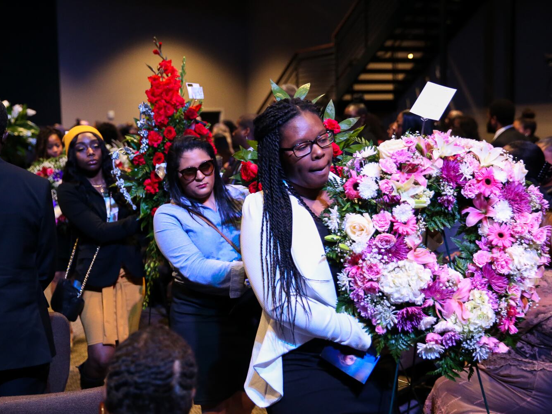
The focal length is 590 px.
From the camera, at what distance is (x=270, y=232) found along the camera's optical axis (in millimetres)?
1778

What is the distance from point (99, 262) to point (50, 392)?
920 millimetres

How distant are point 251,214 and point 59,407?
2.63 ft

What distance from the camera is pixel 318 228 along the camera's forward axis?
1845mm

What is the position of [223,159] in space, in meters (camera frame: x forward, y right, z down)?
(5.13, -0.46, -0.42)

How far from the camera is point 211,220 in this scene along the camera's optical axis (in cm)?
271

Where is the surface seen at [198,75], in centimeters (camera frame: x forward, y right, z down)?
(1493, -195, -333)

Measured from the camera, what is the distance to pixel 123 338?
11.2ft

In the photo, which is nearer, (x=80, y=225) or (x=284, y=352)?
(x=284, y=352)

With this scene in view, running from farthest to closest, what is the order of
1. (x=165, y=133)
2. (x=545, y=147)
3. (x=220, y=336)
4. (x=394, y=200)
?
(x=545, y=147) → (x=165, y=133) → (x=220, y=336) → (x=394, y=200)

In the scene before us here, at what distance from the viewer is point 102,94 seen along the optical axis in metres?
13.9

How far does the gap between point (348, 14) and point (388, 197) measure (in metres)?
9.57

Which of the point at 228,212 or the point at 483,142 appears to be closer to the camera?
the point at 483,142

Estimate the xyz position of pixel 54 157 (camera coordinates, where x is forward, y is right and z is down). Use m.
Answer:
(5.45, -2.06, -0.46)

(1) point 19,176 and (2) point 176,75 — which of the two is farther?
(2) point 176,75

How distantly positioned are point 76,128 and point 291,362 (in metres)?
2.33

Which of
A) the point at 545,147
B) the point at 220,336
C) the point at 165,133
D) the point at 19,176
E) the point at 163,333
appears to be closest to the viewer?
the point at 163,333

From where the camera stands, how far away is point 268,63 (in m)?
14.7

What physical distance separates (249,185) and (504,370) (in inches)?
52.3

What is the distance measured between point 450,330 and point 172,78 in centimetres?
218

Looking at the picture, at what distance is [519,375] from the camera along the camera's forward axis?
8.04 ft

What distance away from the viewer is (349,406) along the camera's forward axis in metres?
1.82

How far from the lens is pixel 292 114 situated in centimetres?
186
